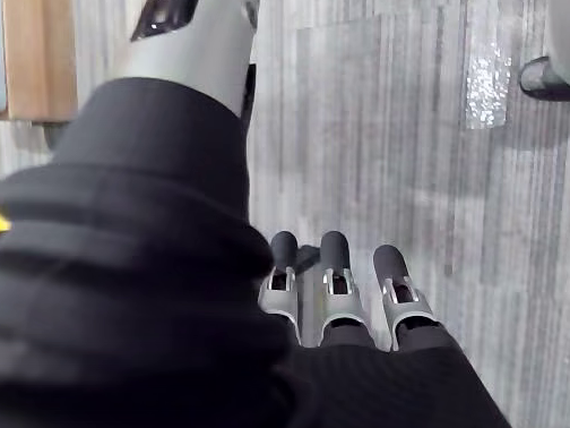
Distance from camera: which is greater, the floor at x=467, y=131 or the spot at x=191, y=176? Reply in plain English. When the floor at x=467, y=131 and the spot at x=191, y=176 are compared by camera distance, the farther is the floor at x=467, y=131.
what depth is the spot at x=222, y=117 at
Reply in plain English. The distance between the camera and the spot at x=222, y=117 comes out to 2.9 inches.
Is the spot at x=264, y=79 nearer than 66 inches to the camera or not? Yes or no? Yes.
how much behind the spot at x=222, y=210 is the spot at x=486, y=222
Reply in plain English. The depth offset of the spot at x=486, y=222 relative to the spot at x=222, y=210 is 20.7 inches.
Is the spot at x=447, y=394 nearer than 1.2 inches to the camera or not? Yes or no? No.
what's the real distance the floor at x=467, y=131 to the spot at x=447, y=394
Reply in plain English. The distance from the floor at x=467, y=131 to the spot at x=447, y=394 is 23.3 inches.
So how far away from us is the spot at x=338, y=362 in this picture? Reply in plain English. The spot at x=338, y=362 has a depth from the camera of 3.0 inches.
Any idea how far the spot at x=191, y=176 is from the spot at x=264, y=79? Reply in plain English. The distance of the spot at x=191, y=176 from the spot at x=264, y=79 is about 29.1 inches.
